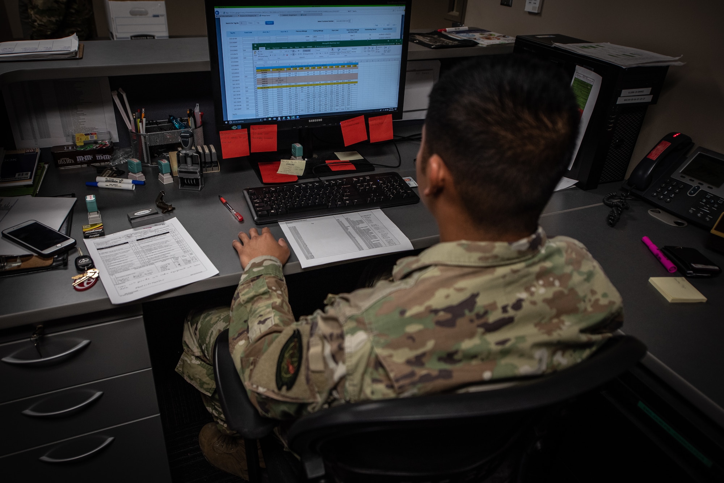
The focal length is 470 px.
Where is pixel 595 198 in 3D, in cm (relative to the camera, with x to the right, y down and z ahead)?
(73, -13, 147)

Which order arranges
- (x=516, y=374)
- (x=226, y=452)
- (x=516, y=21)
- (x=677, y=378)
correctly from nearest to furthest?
(x=516, y=374), (x=677, y=378), (x=226, y=452), (x=516, y=21)

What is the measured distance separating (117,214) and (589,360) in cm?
111

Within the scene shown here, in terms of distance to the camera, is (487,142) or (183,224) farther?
(183,224)

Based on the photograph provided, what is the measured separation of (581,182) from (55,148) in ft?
5.31

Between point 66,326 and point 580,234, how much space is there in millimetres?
1250

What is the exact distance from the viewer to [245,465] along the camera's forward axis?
1.38 m

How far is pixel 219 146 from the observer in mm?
1607

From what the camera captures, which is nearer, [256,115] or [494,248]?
[494,248]

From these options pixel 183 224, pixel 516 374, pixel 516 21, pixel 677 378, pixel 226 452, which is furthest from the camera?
pixel 516 21

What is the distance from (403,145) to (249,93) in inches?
24.4

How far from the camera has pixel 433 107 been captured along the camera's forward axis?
74 cm

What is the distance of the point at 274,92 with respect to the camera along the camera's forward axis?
136 cm

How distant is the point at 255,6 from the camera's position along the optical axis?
1.22 meters

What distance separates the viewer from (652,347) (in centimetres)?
92

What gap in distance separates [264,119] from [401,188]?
0.45 meters

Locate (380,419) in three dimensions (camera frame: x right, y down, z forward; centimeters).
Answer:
(2, 20, 53)

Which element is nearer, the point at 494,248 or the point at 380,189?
the point at 494,248

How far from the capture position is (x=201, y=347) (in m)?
1.18

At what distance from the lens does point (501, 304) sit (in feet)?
2.12

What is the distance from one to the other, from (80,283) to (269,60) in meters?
0.76

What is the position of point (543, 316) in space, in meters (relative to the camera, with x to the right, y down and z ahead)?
(0.26, 0.11, 0.67)

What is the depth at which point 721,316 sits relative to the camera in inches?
39.4
